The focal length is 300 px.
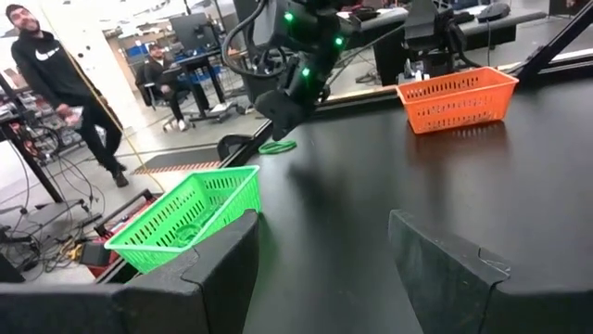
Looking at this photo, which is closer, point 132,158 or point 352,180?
point 352,180

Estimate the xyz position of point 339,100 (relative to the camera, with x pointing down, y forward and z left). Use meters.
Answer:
(-0.161, 0.699, -0.094)

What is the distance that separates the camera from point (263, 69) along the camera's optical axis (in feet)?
1.409

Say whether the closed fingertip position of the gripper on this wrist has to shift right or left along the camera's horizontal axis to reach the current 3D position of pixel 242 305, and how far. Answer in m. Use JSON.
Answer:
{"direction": "left", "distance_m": 0.026}

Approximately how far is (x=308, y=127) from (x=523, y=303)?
60.1cm

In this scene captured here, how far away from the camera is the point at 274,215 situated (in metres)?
0.378

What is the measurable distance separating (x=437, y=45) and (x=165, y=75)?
3.729m

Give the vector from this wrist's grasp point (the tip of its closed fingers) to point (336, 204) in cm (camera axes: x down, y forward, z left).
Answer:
(2.3, 25.4, -3.5)

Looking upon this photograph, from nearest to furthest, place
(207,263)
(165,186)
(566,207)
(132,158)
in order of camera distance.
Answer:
(207,263) → (566,207) → (165,186) → (132,158)

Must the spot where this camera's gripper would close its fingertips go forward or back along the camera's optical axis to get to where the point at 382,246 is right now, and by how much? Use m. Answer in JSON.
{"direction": "forward", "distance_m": 0.172}

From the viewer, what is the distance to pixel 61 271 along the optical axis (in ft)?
6.606

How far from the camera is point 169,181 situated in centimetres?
287.1

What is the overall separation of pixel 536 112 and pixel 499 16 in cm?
58.3

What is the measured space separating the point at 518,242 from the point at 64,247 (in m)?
2.956

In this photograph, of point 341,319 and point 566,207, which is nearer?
point 341,319

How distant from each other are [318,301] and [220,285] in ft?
0.659

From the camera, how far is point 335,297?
246 millimetres

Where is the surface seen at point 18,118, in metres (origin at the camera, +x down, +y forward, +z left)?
(-0.416, 2.389, 2.258)

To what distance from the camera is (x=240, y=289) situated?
3.19 inches

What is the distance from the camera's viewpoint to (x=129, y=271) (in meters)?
0.343

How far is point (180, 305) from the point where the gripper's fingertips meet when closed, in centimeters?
6.7

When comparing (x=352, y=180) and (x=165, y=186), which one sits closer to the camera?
(x=352, y=180)

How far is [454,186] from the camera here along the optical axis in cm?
32.9

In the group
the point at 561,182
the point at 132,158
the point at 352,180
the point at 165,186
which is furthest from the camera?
the point at 132,158

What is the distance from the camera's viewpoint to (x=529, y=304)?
0.049 m

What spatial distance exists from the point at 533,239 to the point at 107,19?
18.222 ft

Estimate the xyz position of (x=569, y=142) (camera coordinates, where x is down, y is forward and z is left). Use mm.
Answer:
(-32, 342, -311)
